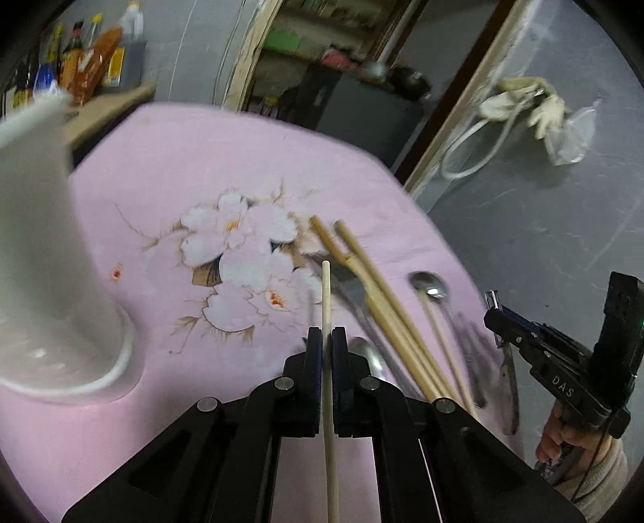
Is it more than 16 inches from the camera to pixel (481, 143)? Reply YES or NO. YES.
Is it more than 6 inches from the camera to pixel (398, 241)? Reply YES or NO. YES.
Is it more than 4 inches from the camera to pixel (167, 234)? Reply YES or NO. YES.
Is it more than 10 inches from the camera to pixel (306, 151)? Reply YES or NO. YES.
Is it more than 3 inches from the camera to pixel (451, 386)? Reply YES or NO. YES.
